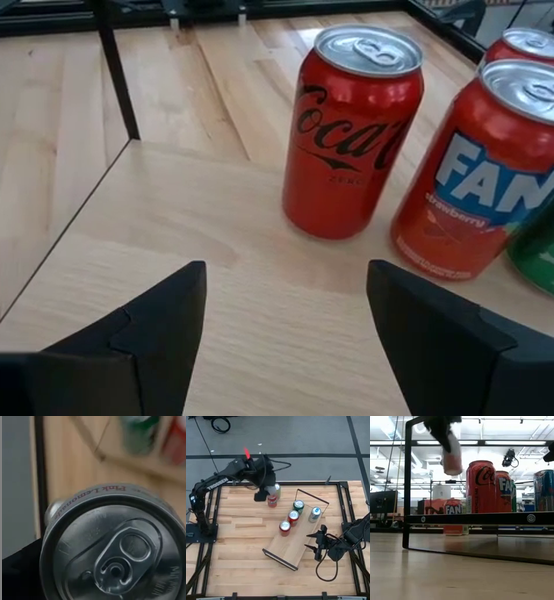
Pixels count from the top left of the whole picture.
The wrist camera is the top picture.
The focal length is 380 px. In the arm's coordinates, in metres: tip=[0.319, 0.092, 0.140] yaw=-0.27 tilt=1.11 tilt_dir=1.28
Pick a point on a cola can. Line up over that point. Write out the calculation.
Cola can: at (352, 131)
Spot straight below the gripper: (269, 397)
Offset right in the picture ≈ 0.038 m
Offset up in the picture ≈ 0.097 m
Picture right, in the arm's axes = (cos(yaw), sin(yaw)) = (cos(-0.27), sin(-0.27)) = (0.964, -0.267)
Picture up, in the arm's axes = (-sin(yaw), cos(yaw)) = (0.267, 0.964)
Move = offset right * picture right + offset up * picture up = 0.038 * (0.964, -0.267) + 0.097 * (0.267, 0.964) = (0.063, 0.083) m
Goal = tip + move = (0.319, 0.092) + (0.063, 0.083) = (0.382, 0.175) m
Distance to move = sqrt(0.063^2 + 0.083^2) = 0.104 m
Lined up already (within 0.02 m)? 0.104 >= 0.02, so no
